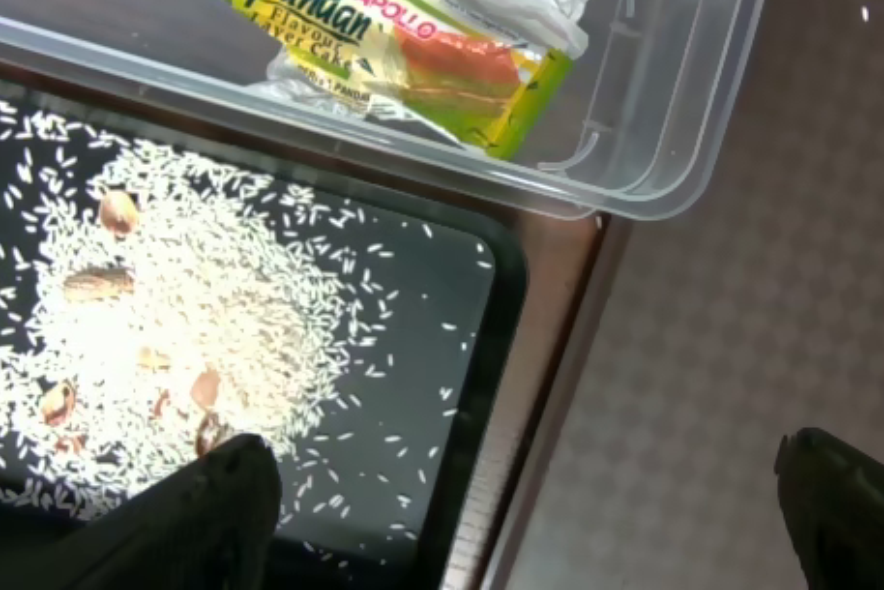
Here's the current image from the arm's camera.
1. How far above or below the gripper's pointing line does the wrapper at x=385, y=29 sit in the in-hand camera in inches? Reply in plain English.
Shift 1.5 inches up to line up.
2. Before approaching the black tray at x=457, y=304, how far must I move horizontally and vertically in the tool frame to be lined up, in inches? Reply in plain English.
It's 1.2 inches left and 3.2 inches down.
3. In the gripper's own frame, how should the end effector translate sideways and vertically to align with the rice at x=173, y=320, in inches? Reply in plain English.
You'd move 6.0 inches left and 3.1 inches down.
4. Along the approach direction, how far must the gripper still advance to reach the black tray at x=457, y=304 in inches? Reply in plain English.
Estimated 6.9 inches.
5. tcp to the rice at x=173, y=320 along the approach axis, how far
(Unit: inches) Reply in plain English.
About 6.3 inches, forward only.
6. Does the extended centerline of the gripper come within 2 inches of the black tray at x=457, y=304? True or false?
False.
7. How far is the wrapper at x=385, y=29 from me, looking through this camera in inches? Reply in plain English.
9.7 inches.
